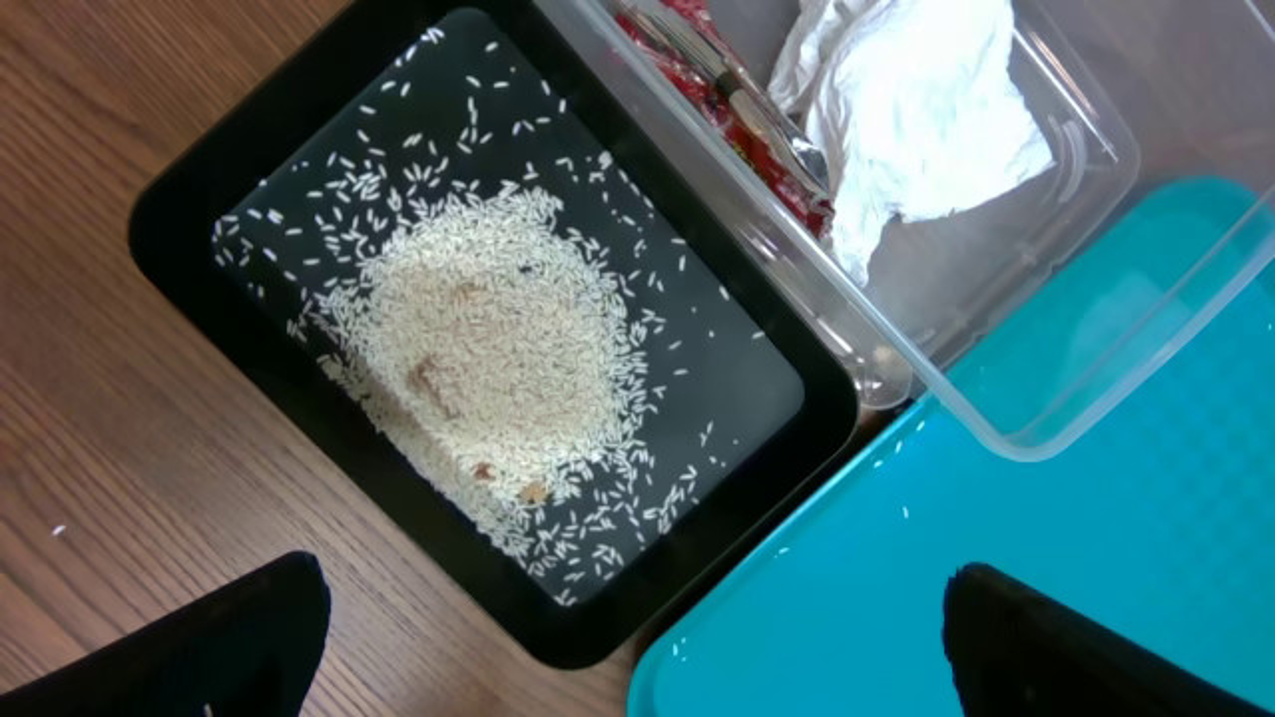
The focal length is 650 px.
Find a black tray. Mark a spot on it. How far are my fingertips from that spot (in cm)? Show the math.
Where the fingertips would meet: at (633, 589), depth ≈ 9.5 cm
Black tray: at (246, 152), depth ≈ 27.2 cm
Forward = object depth - fingertip depth = 27.2 - 9.5 = 17.7 cm
Right of the fingertips ≈ -16.6 cm
Down from the fingertips ≈ -12.2 cm
Straight-line distance = √(forward² + right² + down²) = √(17.7² + (-16.6)² + (-12.2)²) = 27.2 cm
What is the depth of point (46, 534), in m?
0.302
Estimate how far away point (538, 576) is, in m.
0.321
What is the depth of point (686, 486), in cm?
32.2
